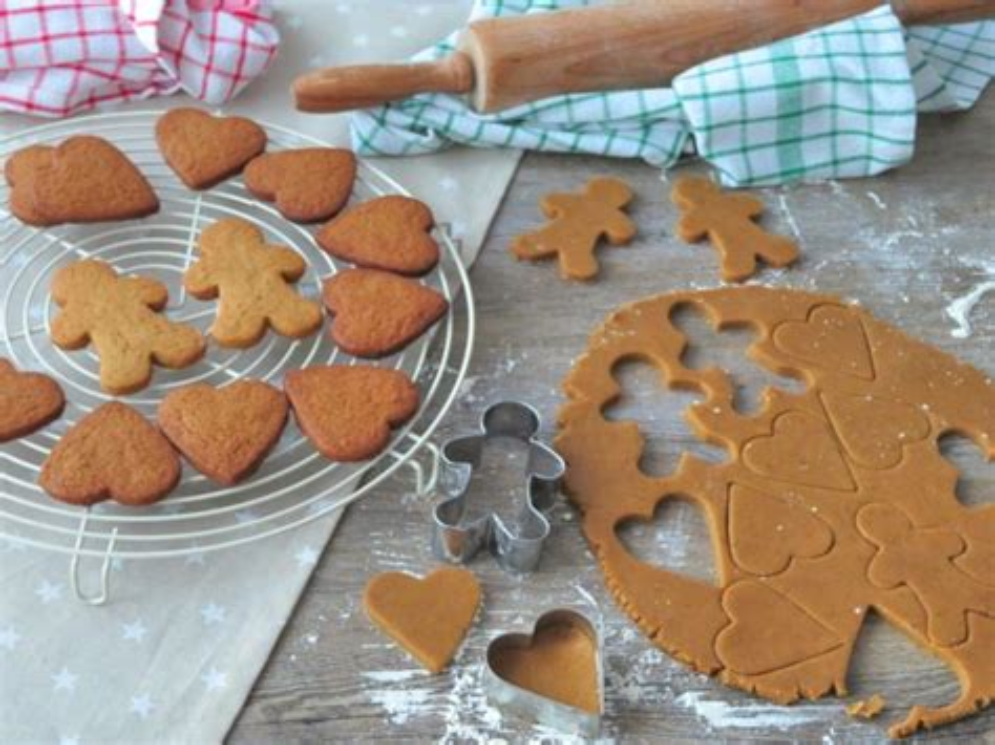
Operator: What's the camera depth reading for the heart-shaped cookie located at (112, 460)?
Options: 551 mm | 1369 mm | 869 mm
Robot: 869 mm
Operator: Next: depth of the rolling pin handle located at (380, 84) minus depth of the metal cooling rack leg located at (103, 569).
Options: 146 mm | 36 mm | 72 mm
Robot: 146 mm
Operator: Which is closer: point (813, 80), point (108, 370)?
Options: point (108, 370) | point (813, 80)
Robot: point (108, 370)
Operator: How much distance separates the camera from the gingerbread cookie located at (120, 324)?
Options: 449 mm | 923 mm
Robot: 923 mm
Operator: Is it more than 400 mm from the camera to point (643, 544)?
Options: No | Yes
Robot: Yes
